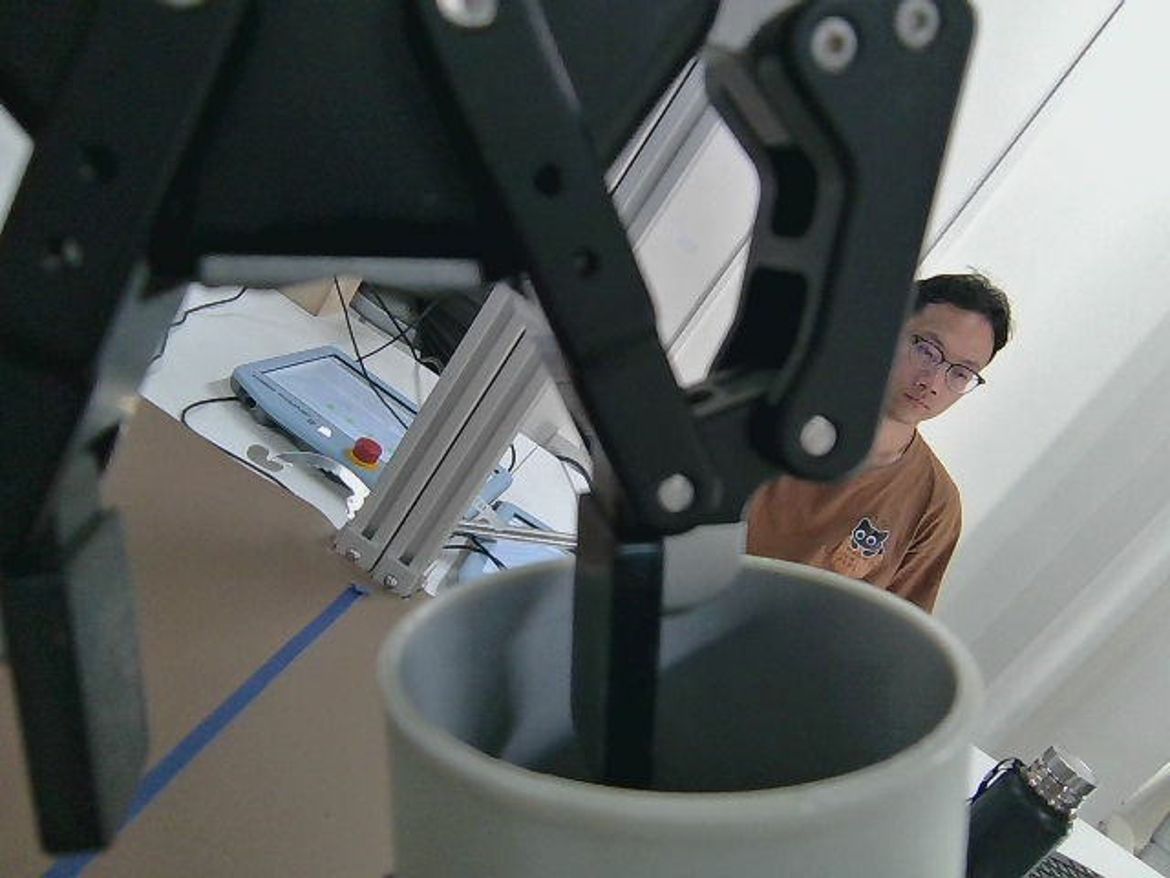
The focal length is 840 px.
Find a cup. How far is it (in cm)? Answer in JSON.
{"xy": [818, 703], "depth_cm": 14.7}
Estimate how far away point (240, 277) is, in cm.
10.0
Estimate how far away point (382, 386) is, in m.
1.08
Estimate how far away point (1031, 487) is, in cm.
242.3
